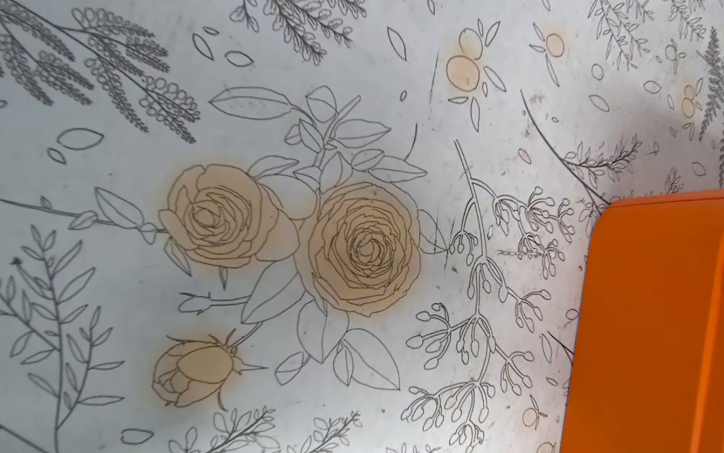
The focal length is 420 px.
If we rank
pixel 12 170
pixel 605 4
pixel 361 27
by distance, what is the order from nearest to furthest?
pixel 12 170 → pixel 361 27 → pixel 605 4

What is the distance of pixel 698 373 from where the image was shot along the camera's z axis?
0.353ft

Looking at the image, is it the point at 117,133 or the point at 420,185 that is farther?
the point at 420,185

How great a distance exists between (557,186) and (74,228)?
0.501 ft

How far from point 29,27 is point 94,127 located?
0.91 inches

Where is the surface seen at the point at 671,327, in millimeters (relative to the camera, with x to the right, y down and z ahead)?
(100, 30, 119)

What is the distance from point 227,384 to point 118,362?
0.088ft

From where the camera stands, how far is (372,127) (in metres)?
0.137

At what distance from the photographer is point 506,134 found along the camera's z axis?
5.95 inches

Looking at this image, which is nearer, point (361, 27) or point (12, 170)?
point (12, 170)

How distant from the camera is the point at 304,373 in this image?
13.0cm

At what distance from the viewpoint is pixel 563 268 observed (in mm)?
157

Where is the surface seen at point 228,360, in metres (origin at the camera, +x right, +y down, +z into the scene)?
(-0.036, 0.036, 0.124)

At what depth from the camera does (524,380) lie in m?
0.151

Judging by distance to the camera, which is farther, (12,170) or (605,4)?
(605,4)

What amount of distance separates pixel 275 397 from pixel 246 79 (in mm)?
86

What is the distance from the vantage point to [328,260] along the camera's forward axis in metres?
0.132

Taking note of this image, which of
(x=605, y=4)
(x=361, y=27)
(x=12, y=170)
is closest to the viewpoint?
(x=12, y=170)

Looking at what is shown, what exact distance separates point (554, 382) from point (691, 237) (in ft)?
0.237

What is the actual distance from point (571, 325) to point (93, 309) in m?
0.159

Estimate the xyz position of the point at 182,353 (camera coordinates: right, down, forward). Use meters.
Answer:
(-0.047, 0.033, 0.121)

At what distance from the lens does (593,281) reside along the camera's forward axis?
0.155 m

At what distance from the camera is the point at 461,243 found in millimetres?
145
